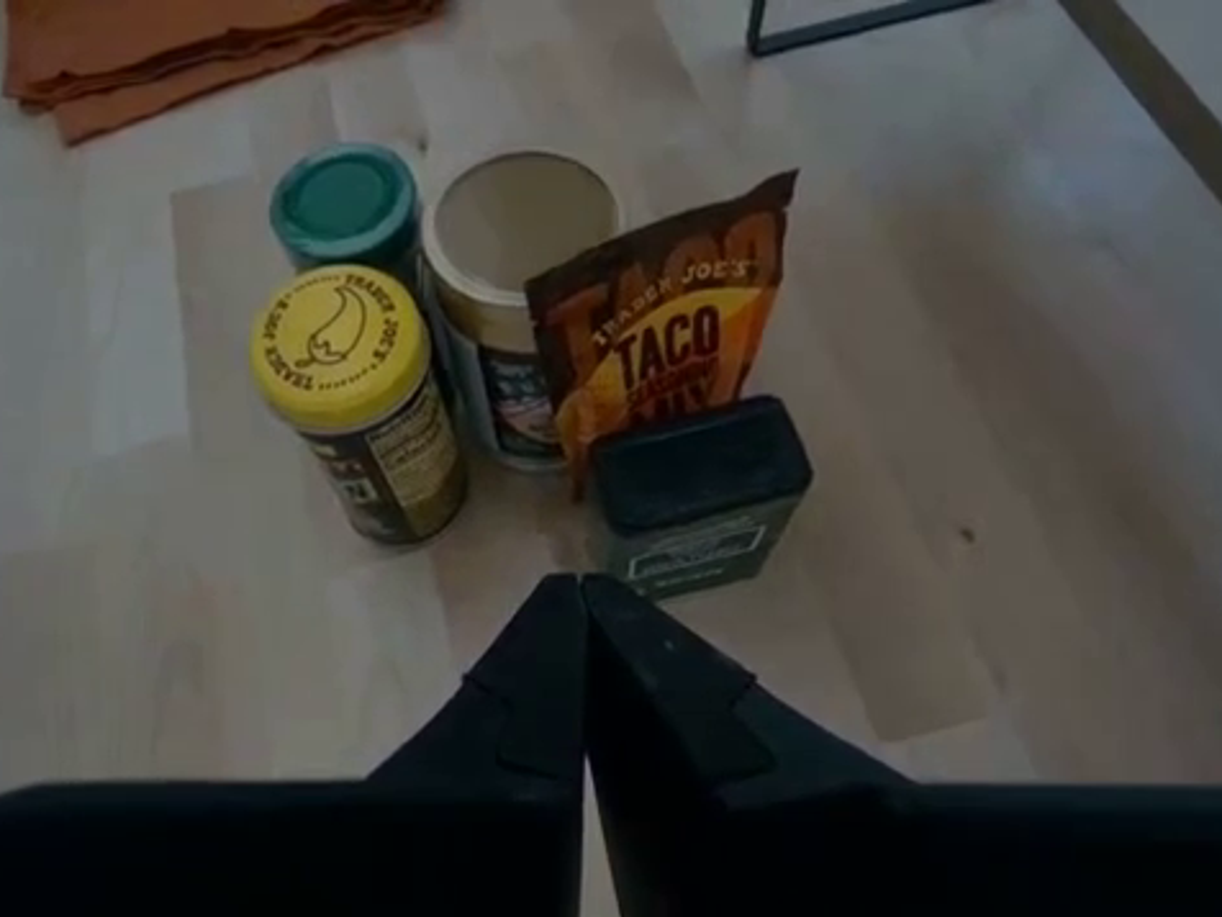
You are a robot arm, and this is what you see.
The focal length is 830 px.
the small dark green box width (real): 0.060 m
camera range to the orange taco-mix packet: 0.239 m
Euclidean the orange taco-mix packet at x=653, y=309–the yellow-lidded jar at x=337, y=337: 0.090 m
